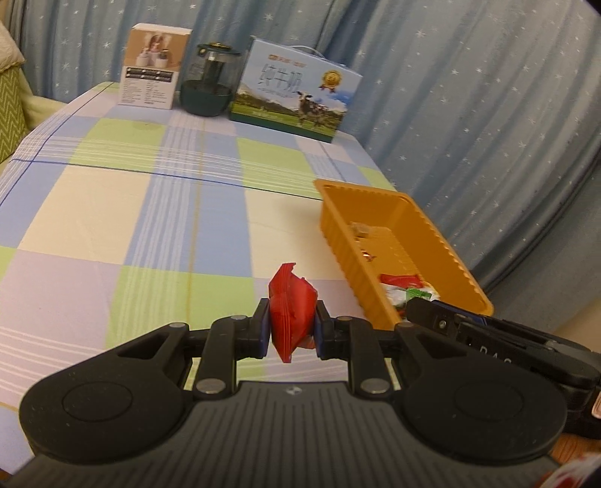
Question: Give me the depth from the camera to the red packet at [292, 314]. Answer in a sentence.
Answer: The red packet at [292, 314] sits about 122 mm away.

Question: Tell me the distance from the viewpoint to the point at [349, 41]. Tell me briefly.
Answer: 709 mm.

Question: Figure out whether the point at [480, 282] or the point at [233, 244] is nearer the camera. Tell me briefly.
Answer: Going with the point at [233, 244].

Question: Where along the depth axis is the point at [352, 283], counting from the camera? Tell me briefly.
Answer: 352 mm or so.

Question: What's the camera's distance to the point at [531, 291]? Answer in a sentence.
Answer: It's 854 mm away.

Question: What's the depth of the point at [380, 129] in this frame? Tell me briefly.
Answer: 860 mm from the camera.

